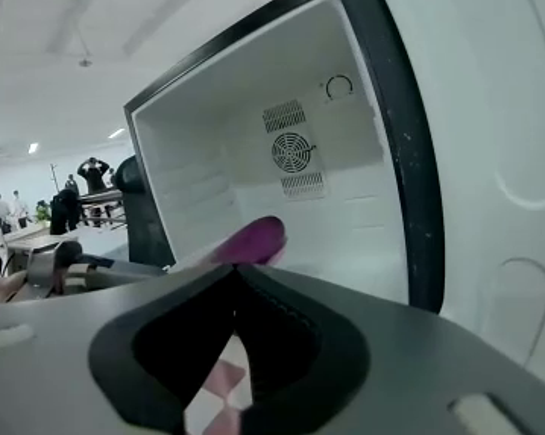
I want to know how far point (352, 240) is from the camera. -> Depth: 0.48 metres.
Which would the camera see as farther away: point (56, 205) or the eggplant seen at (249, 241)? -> The farther one is point (56, 205).
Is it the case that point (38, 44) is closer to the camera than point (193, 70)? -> No.
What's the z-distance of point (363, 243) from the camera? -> Its depth is about 0.47 metres.
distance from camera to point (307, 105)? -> Looks like 0.40 metres.
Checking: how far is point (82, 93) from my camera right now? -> I'd say 3.05 metres.
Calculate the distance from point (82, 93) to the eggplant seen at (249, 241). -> About 5.08 metres apart.
